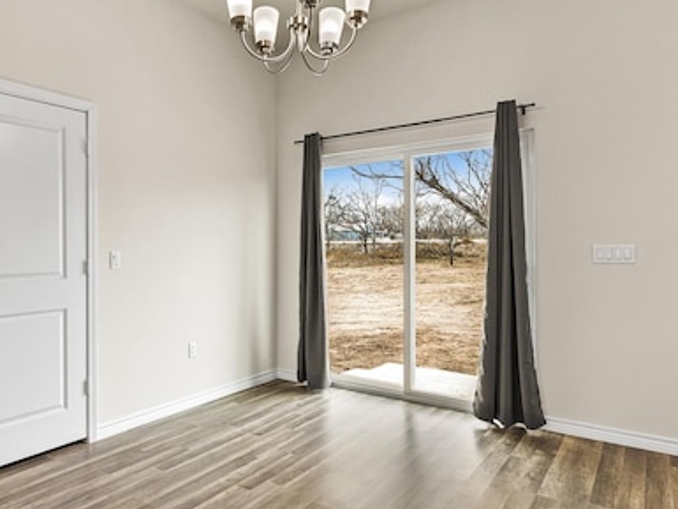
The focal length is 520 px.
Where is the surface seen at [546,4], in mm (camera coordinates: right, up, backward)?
(1386, 1718, -3810)

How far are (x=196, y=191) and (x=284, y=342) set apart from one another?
175 cm

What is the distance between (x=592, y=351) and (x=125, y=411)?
10.4 ft

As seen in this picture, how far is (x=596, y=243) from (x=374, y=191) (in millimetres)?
1702

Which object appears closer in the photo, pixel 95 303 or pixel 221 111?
pixel 95 303

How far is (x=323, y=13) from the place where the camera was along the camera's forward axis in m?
2.62

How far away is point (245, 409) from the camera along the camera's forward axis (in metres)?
3.96

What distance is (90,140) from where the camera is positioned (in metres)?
3.11

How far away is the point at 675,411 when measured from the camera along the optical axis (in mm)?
3500

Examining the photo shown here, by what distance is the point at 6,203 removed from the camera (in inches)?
105

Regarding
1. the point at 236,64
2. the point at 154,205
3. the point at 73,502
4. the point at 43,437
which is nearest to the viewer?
the point at 73,502

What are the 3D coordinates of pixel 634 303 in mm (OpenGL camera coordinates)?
(1819, -310, -3596)

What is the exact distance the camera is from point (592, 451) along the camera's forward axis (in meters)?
3.48

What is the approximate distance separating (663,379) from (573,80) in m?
1.99

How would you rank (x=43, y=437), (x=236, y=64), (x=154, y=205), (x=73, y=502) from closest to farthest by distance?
(x=73, y=502), (x=43, y=437), (x=154, y=205), (x=236, y=64)

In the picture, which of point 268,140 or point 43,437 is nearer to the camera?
point 43,437

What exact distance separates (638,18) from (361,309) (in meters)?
2.79

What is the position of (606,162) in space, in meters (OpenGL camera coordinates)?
(1.68, 0.59, -3.65)

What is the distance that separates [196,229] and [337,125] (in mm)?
1570

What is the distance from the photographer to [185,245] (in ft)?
12.8

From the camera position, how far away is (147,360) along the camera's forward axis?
3.58m

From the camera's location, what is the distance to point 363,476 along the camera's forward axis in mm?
2896

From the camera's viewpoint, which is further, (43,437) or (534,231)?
(534,231)
